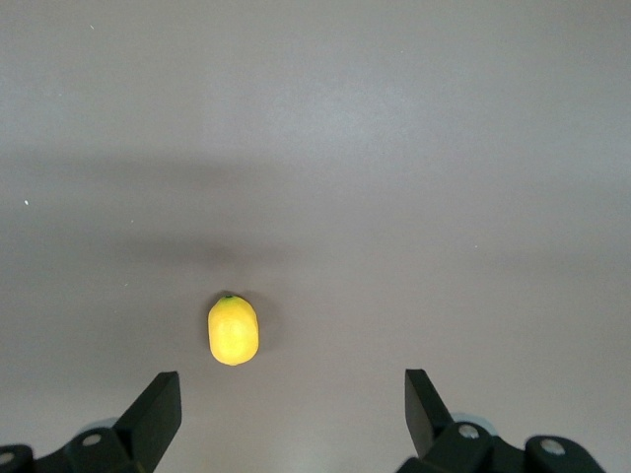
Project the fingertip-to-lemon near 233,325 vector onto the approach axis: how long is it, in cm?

28.3

